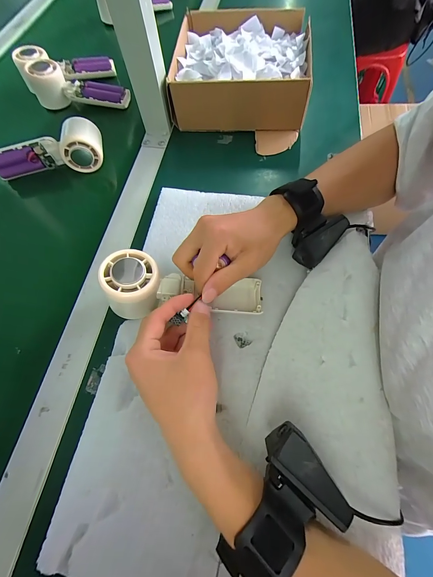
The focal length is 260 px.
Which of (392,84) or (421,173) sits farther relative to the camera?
(392,84)

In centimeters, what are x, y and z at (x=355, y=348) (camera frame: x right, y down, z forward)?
(13.8, 5.9, 26.1)

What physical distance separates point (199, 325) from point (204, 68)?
1.280 feet

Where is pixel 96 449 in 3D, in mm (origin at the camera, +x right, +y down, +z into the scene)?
(-110, 147, 242)

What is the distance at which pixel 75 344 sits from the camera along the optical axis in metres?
0.293

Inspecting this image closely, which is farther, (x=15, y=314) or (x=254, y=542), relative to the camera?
(x=15, y=314)

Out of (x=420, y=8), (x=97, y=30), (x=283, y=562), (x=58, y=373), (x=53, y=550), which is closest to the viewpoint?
(x=283, y=562)

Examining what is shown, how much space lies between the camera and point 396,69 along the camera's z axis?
1106 millimetres

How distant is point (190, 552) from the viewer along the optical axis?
209mm

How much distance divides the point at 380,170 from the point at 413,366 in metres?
0.215

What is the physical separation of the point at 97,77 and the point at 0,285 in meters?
0.469

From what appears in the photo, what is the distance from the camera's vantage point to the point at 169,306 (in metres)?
0.237

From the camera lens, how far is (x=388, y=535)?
0.212 m

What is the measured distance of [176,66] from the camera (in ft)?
1.316

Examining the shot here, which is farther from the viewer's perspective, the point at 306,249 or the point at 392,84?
the point at 392,84

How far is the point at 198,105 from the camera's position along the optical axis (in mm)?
396

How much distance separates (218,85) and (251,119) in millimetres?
65

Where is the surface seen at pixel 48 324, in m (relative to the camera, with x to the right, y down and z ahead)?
(-0.398, 0.084, 0.627)

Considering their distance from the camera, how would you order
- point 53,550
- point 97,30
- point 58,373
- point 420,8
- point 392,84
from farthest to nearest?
point 392,84 → point 420,8 → point 97,30 → point 58,373 → point 53,550

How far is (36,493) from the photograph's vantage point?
0.240 m

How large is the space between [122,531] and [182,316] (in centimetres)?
18.2

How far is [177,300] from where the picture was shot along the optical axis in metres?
0.241

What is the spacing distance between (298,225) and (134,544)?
1.066 ft
